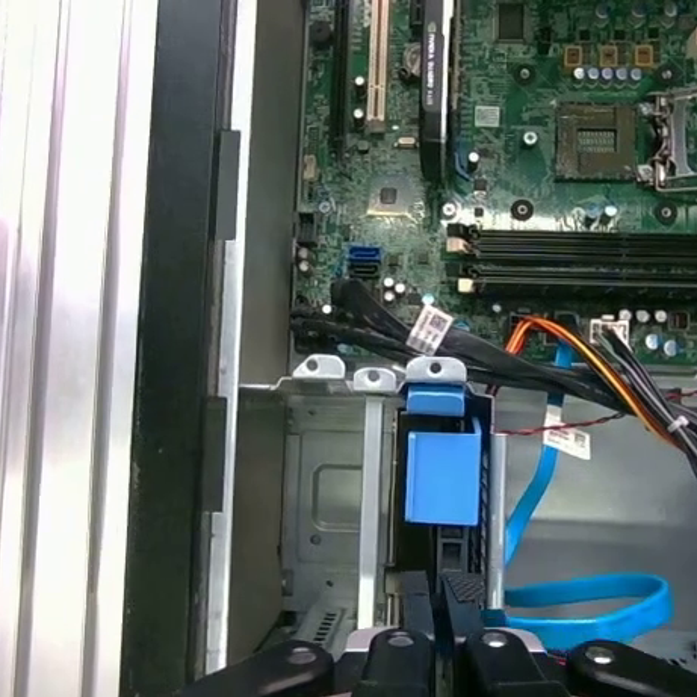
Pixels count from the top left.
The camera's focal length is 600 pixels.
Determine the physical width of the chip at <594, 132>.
Around 41 millimetres
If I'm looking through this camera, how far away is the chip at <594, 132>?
Around 317 millimetres
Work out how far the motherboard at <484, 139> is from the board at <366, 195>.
Around 70 millimetres
